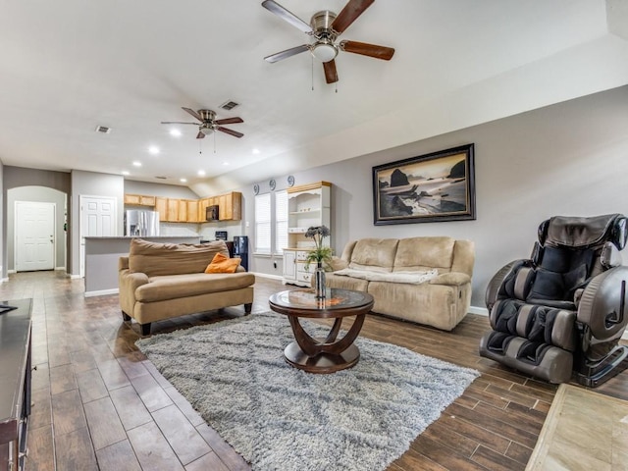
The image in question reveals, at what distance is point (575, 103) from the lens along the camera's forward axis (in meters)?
3.08

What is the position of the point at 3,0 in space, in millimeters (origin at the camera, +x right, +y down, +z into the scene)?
(-2346, -1775, 2180)

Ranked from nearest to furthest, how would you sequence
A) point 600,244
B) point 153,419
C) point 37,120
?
point 153,419, point 600,244, point 37,120

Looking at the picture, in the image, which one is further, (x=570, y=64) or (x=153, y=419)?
(x=570, y=64)

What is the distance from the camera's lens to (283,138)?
17.3ft

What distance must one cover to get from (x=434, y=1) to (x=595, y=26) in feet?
4.92

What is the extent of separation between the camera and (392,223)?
4.75 metres

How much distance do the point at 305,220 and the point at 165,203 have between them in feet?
18.1

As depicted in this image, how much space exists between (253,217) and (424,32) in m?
6.09

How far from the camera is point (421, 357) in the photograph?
2428 mm

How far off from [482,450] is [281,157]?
5.79 meters

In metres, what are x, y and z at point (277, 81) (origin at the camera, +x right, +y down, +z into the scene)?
(-0.43, -1.78, 3.34)

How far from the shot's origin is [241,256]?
8.07 meters

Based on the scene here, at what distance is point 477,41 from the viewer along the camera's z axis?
266cm

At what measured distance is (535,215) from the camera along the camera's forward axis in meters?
3.37

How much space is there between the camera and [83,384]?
2.05 metres

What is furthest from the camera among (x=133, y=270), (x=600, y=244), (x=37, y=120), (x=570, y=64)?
(x=37, y=120)

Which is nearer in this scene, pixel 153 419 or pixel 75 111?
pixel 153 419

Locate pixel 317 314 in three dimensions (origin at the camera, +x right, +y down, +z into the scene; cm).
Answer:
(2, 56, 204)

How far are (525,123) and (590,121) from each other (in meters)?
0.57

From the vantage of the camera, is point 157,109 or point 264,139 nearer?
point 157,109

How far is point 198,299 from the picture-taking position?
338 centimetres

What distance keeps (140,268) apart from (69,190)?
6.50 meters
